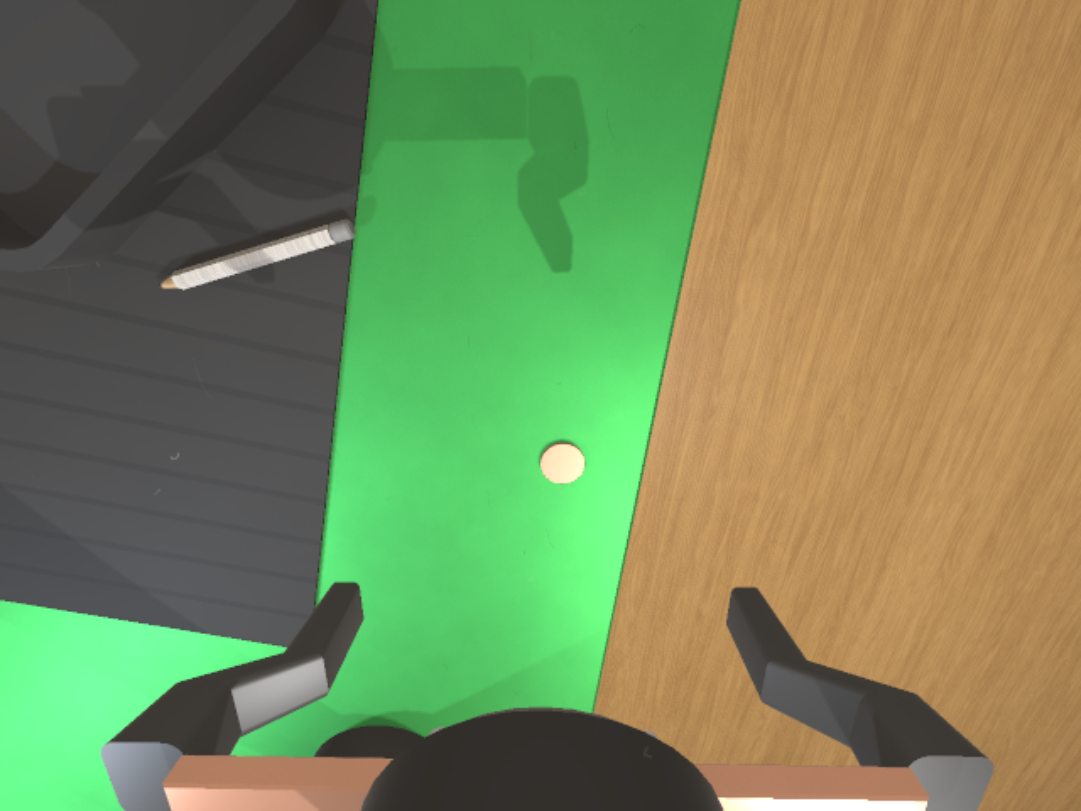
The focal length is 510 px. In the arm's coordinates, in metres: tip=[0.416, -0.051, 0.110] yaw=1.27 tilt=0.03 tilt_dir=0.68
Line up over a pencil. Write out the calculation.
Pencil: at (260, 255)
Going straight down, the gripper lands at: (540, 445)
Gap right in the image ≈ -0.113 m
Gap up in the image ≈ 0.087 m
Image right, in the arm's axes = (cos(yaw), sin(yaw)) = (cos(1.27), sin(1.27)) = (0.296, 0.955)
Image up, in the arm's axes = (-sin(yaw), cos(yaw)) = (-0.955, 0.296)
Move = gap right × image right + gap up × image up = -0.113 × (0.296, 0.955) + 0.087 × (-0.955, 0.296) = (-0.117, -0.082) m
New position = tip + move = (0.416, -0.051) + (-0.117, -0.082) = (0.299, -0.133) m
Length of the move = √((-0.117)² + (-0.082)²) = 0.143 m
Lined up before the move (within 0.02 m)? 0.143 ≥ 0.02, so no
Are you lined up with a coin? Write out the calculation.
Coin: at (563, 463)
Going straight down, the gripper lands at: (540, 445)
Gap right in the image ≈ 0.011 m
Gap up in the image ≈ -0.009 m
Image right, in the arm's axes = (cos(yaw), sin(yaw)) = (cos(1.27), sin(1.27)) = (0.296, 0.955)
Image up, in the arm's axes = (-sin(yaw), cos(yaw)) = (-0.955, 0.296)
Move = gap right × image right + gap up × image up = 0.011 × (0.296, 0.955) + (-0.009) × (-0.955, 0.296) = (0.012, 0.008) m
New position = tip + move = (0.416, -0.051) + (0.012, 0.008) = (0.428, -0.043) m
Length of the move = √(0.012² + 0.008²) = 0.014 m
Lined up (within 0.02 m)? 0.014 < 0.02, so yes
